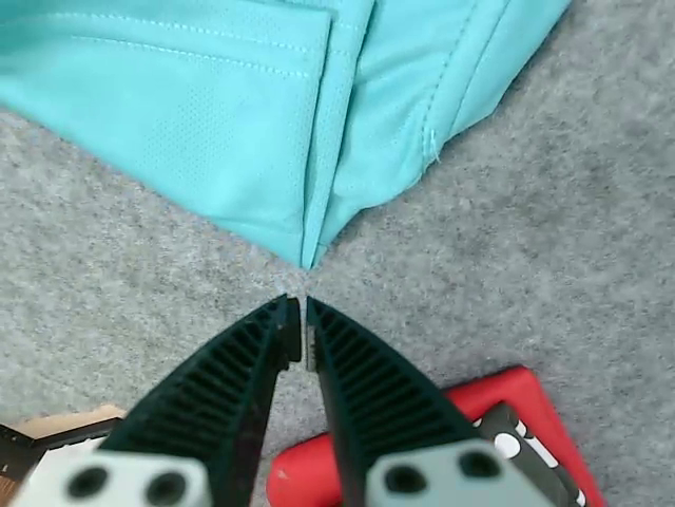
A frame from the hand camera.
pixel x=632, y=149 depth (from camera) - 16.0 cm.
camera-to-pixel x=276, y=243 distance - 18.3 cm.
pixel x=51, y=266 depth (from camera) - 20.2 cm.
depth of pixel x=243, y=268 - 19.5 cm.
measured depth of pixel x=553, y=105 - 15.4 cm.
